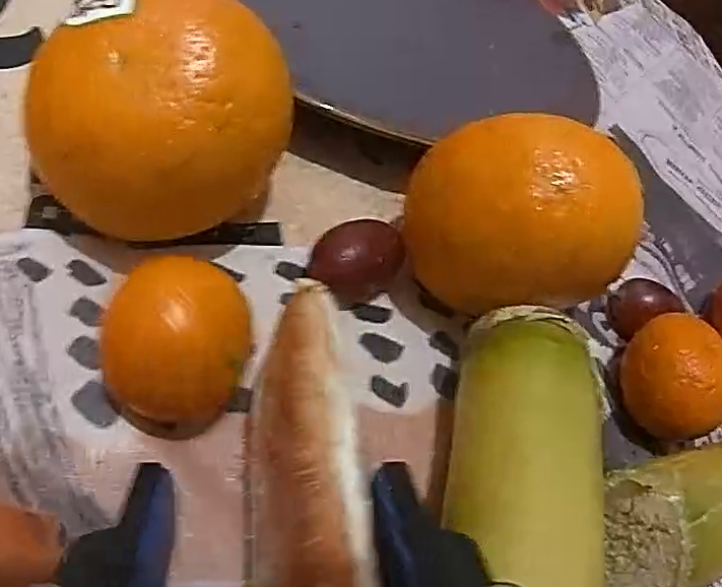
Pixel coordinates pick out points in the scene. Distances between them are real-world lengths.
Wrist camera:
- What's the spatial distance between the spot at (x=292, y=334) and the spot at (x=546, y=361)?
- 56mm
- What's the depth to the spot at (x=546, y=361)?
- 132mm
- Which is farther out, the spot at (x=718, y=193) or the spot at (x=352, y=310)?
- the spot at (x=718, y=193)
- Camera distance of the spot at (x=178, y=387)?
- 115mm
- Could you tell me how far apart the spot at (x=85, y=191) and the spot at (x=178, y=387) really are?
- 50mm
